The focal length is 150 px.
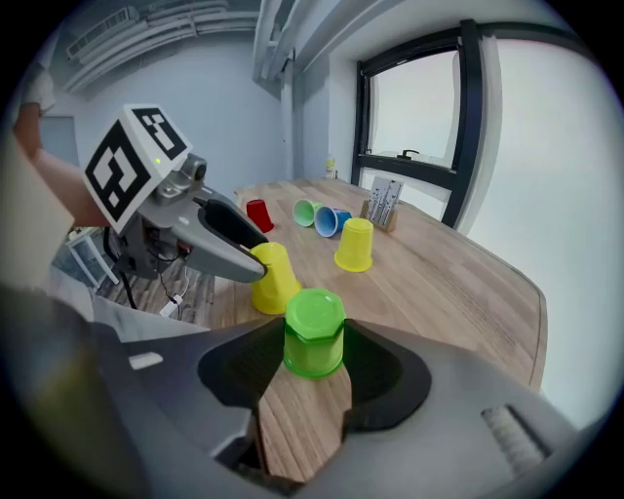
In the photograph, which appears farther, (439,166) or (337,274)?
(439,166)

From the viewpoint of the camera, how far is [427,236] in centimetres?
35.7

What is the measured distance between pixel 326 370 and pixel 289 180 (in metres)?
1.13

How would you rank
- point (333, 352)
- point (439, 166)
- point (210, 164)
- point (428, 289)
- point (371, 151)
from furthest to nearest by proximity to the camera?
point (210, 164) > point (371, 151) > point (439, 166) > point (428, 289) > point (333, 352)

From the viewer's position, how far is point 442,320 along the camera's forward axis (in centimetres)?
16.0

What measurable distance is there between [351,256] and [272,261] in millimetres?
140

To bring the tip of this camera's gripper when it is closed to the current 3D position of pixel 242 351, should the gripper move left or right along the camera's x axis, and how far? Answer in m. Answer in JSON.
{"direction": "left", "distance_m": 0.026}

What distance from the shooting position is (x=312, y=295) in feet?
0.37

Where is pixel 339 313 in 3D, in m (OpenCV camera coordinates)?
(0.018, 0.049, 0.102)

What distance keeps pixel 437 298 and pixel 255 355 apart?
266mm

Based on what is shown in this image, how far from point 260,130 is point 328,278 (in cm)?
212.3

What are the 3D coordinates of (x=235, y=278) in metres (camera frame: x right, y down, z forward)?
(-0.077, 0.031, 0.130)

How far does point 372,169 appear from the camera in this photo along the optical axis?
1.09m

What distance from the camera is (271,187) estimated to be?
0.86 meters

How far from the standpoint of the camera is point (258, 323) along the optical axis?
0.269 feet

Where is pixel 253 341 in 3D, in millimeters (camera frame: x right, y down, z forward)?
(-31, 48, 64)

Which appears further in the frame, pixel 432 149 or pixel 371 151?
pixel 371 151

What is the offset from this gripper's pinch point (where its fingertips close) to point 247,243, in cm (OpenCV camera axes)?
(-8.7, -5.7, 8.6)

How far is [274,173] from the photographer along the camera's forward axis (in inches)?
74.14

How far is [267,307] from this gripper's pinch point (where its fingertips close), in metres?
0.09

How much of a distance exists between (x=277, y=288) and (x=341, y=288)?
0.10 meters

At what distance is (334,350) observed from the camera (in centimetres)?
10.0

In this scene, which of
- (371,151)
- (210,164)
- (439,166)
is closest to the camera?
(439,166)

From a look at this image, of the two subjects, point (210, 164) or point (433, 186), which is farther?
point (210, 164)

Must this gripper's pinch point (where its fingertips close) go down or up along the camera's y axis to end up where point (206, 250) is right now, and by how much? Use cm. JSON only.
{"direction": "up", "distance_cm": 4.9}

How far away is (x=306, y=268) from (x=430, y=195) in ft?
2.96

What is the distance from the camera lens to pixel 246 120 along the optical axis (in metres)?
1.39
